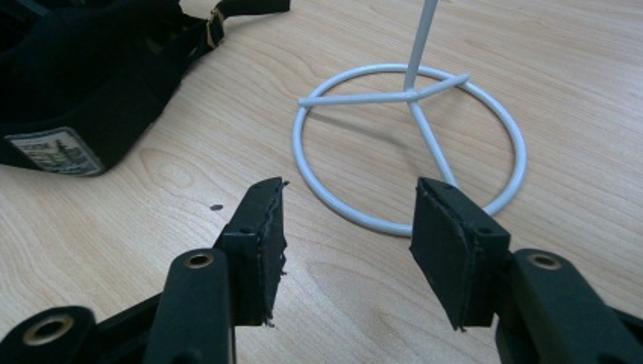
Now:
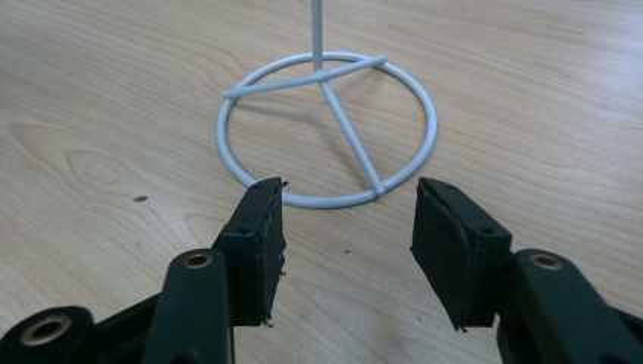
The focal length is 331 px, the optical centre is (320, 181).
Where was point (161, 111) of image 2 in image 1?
[233, 114]
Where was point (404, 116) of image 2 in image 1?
[488, 142]
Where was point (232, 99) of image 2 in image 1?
[307, 107]
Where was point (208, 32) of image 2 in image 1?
[277, 32]
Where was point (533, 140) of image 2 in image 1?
[632, 181]
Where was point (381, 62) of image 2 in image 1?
[463, 82]
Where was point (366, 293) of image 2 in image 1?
[458, 336]
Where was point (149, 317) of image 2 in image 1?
on the gripper
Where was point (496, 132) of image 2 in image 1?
[590, 169]
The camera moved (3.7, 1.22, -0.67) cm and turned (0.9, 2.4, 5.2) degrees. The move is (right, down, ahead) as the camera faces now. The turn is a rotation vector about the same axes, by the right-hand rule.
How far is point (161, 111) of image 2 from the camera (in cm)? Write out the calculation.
Match in image 1: (233, 114)
Lens distortion: small
Without the rotation = (233, 114) rotated by (-0.9, -2.4, -5.2) degrees = (213, 127)
Parallax in x = 213 - 161 = 52 px
Pixels from centre = 213 - 320 = -107 px
Depth = (focal length × move right - pixels from centre × move ahead) / parallax = (331 × 3.7 - (-107) × (-0.67)) / 52 = (1224.7 - 71.69) / 52 = 1153.01 / 52 = 22.2 cm
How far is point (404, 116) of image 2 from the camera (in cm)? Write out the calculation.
Match in image 1: (488, 142)
Lens distortion: small
Without the rotation = (488, 142) rotated by (-0.9, -2.4, -5.2) degrees = (467, 134)
Parallax in x = 467 - 404 = 63 px
Pixels from centre = 467 - 320 = 147 px
Depth = (focal length × move right - pixels from centre × move ahead) / parallax = (331 × 3.7 - 147 × (-0.67)) / 63 = (1224.7 - (-98.49)) / 63 = 1323.19 / 63 = 21.0 cm
